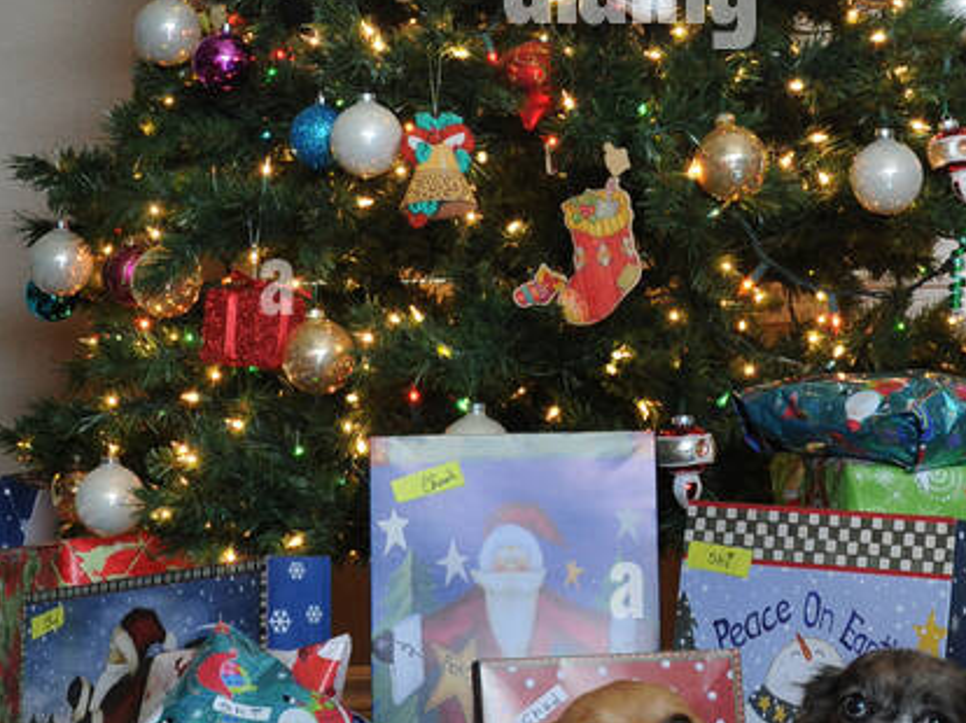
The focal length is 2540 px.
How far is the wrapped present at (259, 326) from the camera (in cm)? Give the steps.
Edge pixels: (201, 317), (304, 316)
True span ≈ 12.8 cm
Span in the image = sqrt((304 - 201)^2 + (317 - 316)^2) = 103 px
Depth = focal length * true span / span in the image = 2540 * 12.8 / 103 = 315.7 cm
